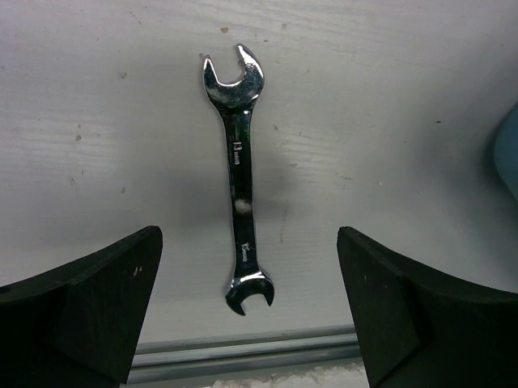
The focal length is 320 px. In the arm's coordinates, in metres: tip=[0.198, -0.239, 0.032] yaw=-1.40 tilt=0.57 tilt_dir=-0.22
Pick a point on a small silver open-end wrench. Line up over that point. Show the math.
Small silver open-end wrench: at (235, 99)
Spot straight below the gripper: (239, 211)
Offset right in the picture ≈ 0.000 m
Offset up in the picture ≈ 0.059 m
Picture right, in the arm's axes = (cos(yaw), sin(yaw)) = (cos(-1.40), sin(-1.40)) = (0.170, -0.985)
Picture up, in the arm's axes = (-sin(yaw), cos(yaw)) = (0.985, 0.170)
Move = offset right * picture right + offset up * picture up = 0.000 * (0.170, -0.985) + 0.059 * (0.985, 0.170) = (0.058, 0.010) m
Goal = tip + move = (0.198, -0.239) + (0.058, 0.010) = (0.256, -0.229) m
Distance to move = sqrt(0.058^2 + 0.010^2) = 0.059 m
Lined up already (within 0.02 m)? 0.059 >= 0.02, so no
